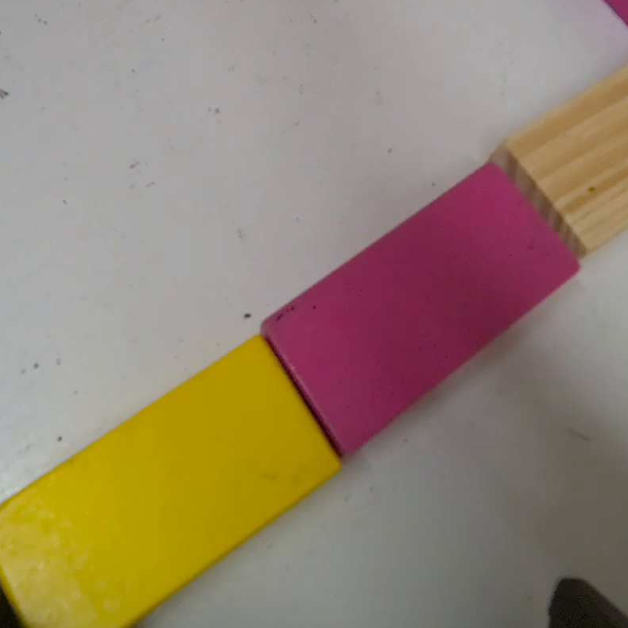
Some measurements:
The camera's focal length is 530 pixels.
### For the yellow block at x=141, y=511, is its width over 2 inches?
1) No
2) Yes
1)

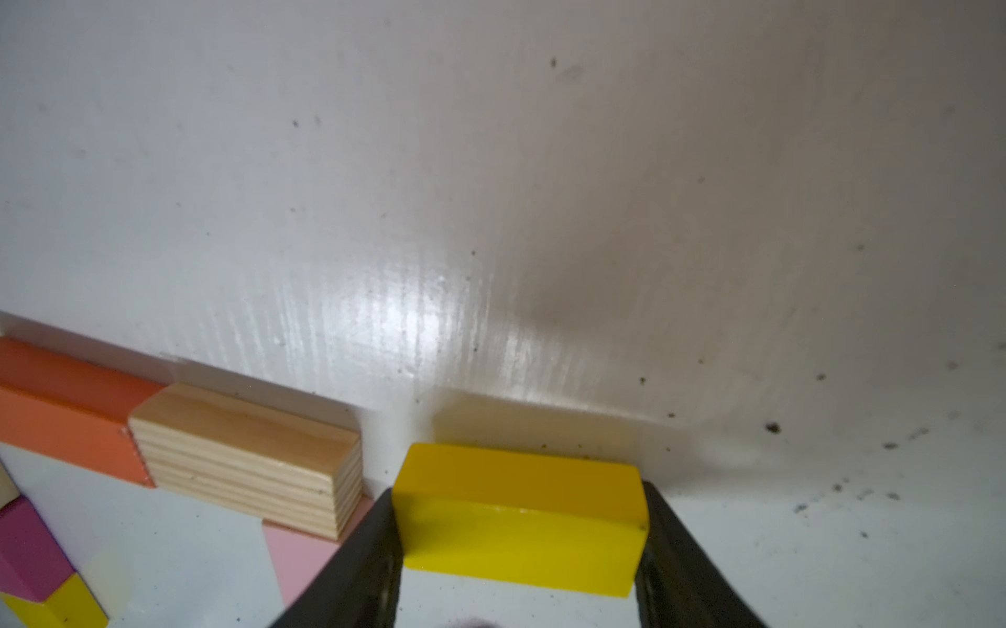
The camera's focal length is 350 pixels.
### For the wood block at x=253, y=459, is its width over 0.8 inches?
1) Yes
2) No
1)

